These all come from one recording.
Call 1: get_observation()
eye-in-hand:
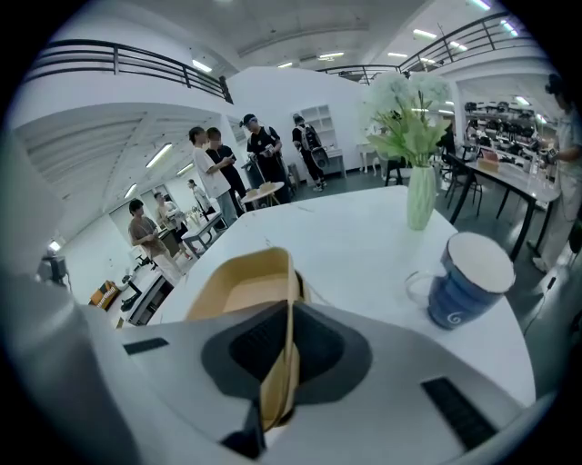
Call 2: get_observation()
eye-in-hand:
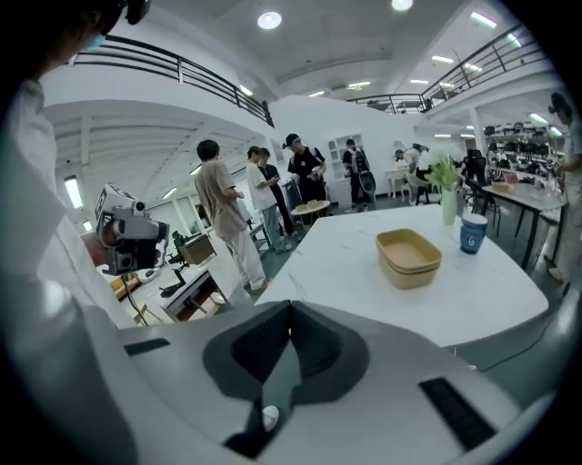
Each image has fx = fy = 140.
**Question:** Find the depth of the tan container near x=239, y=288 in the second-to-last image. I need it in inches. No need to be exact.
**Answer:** 7

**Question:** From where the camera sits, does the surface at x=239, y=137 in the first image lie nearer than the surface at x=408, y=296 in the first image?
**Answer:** no

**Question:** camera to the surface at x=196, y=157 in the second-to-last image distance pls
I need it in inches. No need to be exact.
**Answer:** 53

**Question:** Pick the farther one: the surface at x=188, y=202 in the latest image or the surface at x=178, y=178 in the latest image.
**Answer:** surface at x=188, y=202 in the latest image

